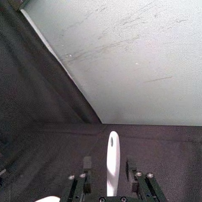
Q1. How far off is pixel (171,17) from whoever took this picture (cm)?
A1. Looks like 50.8 centimetres.

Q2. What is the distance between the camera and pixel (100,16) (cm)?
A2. Its depth is about 61.7 centimetres.

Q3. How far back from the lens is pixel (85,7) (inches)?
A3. It's about 24.4 inches away.

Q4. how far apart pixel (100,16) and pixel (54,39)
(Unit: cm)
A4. It comes to 30.8 centimetres.

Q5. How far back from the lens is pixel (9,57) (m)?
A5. Its depth is about 0.808 metres.

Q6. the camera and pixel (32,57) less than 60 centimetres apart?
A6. No.

